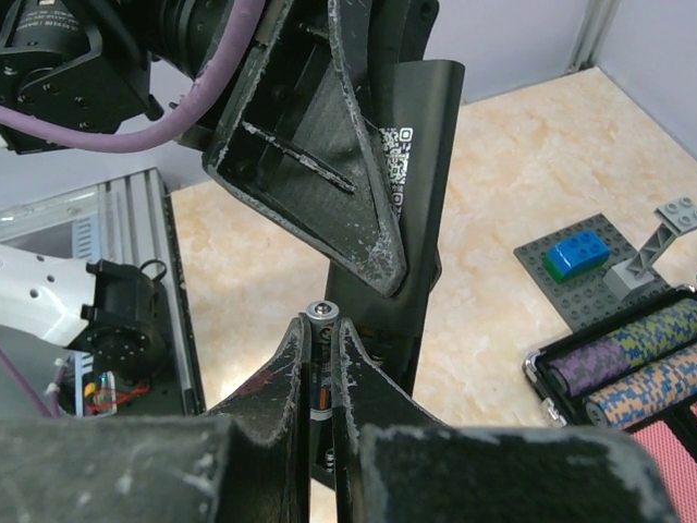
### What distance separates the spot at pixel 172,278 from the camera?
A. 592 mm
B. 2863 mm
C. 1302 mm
A

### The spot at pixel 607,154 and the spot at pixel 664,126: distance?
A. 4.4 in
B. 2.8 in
A

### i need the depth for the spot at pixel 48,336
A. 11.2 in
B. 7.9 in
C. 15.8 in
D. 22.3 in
C

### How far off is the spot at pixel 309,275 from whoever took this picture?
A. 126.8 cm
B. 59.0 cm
B

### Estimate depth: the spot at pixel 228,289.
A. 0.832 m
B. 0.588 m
B

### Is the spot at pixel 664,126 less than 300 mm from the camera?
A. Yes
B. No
B

